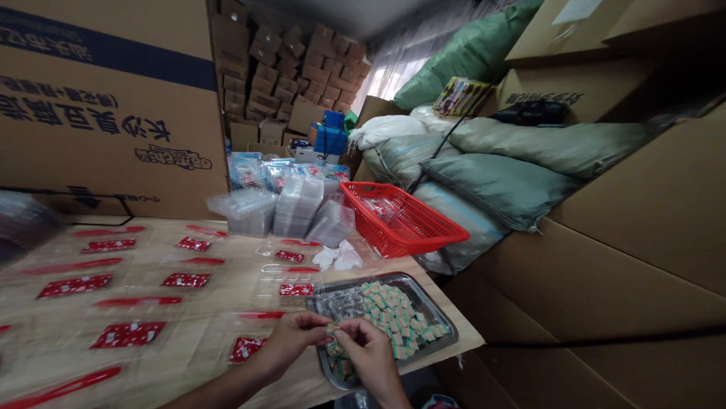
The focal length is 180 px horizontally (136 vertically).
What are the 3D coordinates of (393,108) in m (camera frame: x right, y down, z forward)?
(0.183, -0.814, 1.234)

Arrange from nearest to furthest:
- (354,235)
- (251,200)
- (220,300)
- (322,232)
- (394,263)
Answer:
(220,300), (251,200), (322,232), (394,263), (354,235)

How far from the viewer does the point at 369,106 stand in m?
1.298

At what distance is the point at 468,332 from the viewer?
453mm

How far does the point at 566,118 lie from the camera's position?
759 millimetres

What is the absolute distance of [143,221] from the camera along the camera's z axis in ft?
1.422

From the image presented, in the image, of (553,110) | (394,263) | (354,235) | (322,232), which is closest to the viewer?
(322,232)

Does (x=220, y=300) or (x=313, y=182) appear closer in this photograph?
(x=220, y=300)

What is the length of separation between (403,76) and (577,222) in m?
3.276

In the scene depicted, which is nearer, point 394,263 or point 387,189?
point 394,263

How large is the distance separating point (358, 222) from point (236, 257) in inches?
15.89

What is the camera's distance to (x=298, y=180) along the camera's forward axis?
0.525 meters

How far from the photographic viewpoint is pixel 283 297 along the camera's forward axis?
1.245 feet

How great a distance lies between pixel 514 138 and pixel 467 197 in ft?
1.003

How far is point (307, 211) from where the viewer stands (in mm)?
491

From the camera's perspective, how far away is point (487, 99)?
1.004 m

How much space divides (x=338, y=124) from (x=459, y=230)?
1532mm

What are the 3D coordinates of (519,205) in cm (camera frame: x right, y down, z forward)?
(45.8, 0.4, 62.0)

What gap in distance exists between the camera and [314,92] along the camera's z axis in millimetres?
3122

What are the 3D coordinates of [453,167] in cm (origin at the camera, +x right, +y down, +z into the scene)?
(33.8, -19.0, 76.6)

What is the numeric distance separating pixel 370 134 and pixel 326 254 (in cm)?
104.7

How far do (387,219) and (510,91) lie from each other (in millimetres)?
927

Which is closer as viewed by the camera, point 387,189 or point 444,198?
point 444,198
